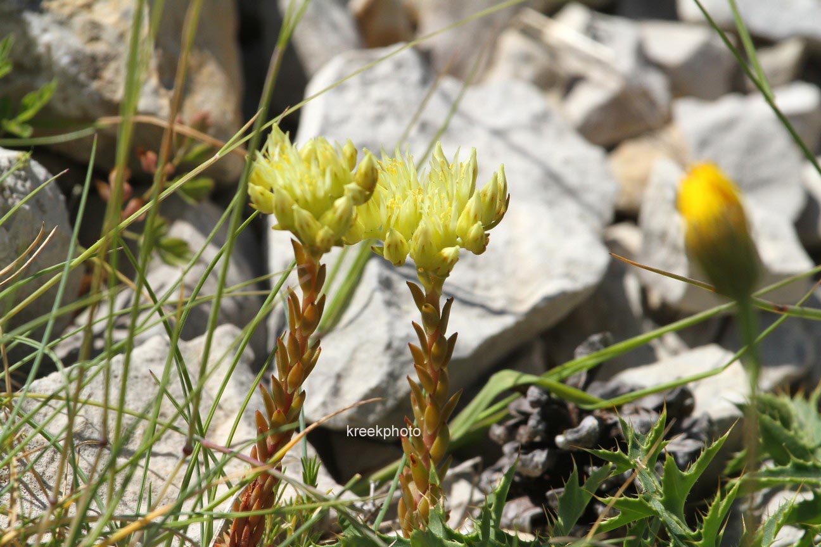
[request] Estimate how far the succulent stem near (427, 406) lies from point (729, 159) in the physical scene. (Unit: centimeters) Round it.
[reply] approximately 36 cm
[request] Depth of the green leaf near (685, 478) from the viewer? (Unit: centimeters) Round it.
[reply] approximately 26 cm
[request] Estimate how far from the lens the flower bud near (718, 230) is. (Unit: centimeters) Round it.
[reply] approximately 20 cm
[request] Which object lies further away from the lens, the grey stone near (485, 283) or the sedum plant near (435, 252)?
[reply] the grey stone
